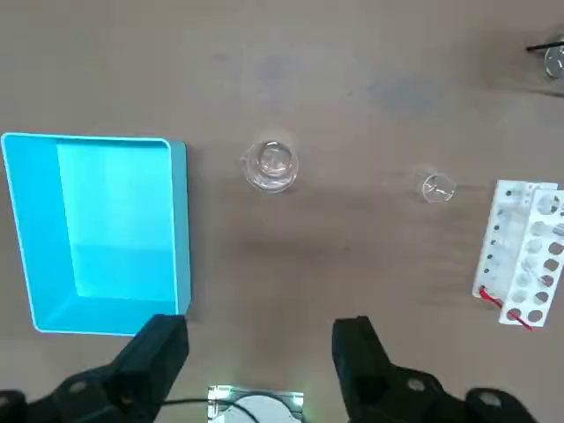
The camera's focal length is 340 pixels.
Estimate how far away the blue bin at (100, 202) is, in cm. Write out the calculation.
Physical size ≈ 33.8 cm
Edge pixels: (93, 136), (100, 333)
Apparent size = √((100 − 93)² + (333 − 136)²) = 197 px
Depth = focal length × physical size ÷ apparent size = 340 × 33.8 ÷ 197 = 58.3 cm
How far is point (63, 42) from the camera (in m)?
0.539
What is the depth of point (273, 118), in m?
0.563
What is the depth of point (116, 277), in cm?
65.0
